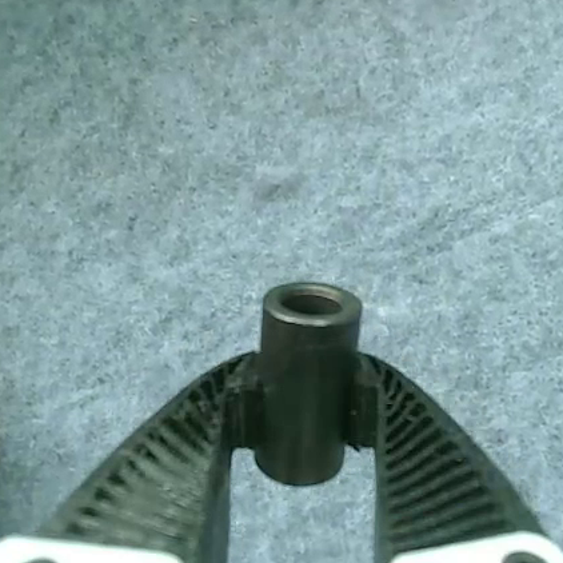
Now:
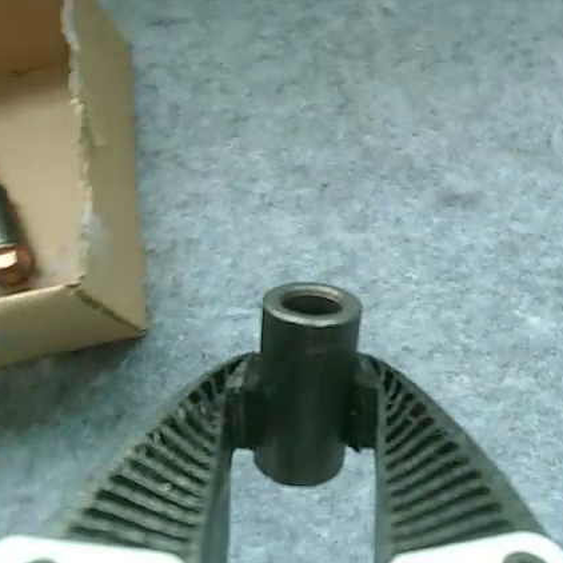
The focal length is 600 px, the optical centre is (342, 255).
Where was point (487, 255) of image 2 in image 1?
[323, 245]
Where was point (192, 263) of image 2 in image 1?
[19, 355]
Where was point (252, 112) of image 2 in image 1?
[32, 155]
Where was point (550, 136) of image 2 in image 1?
[357, 83]
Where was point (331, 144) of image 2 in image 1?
[127, 167]
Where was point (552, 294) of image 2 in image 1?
[401, 267]
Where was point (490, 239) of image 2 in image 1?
[322, 225]
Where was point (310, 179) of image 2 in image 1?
[115, 217]
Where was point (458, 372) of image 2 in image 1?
hidden
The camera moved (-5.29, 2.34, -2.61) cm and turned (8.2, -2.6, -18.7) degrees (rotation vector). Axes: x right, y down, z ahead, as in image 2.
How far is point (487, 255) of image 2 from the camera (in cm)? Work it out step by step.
Match in image 1: (323, 245)
Lens distortion: small
With the camera's turn undone = (323, 245) rotated by (-8.2, 2.6, 18.7) degrees = (340, 329)
Parallax in x = 340 - 487 = -147 px
Pixels from centre = 340 - 342 = -2 px
Depth = (focal length * move right - pixels from centre * move ahead) / parallax = (600 * (-5.29) - (-2) * (-2.61)) / (-147) = (-3174 - 5.22) / (-147) = -3179.22 / (-147) = 21.6 cm
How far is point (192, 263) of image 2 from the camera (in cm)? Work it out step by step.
Match in image 1: (19, 355)
Lens distortion: small
With the camera's turn undone = (19, 355) rotated by (-8.2, 2.6, 18.7) degrees = (18, 335)
Parallax in x = 18 - 192 = -174 px
Pixels from centre = 18 - 342 = -324 px
Depth = (focal length * move right - pixels from centre * move ahead) / parallax = (600 * (-5.29) - (-324) * (-2.61)) / (-174) = (-3174 - 845.64) / (-174) = -4019.64 / (-174) = 23.1 cm
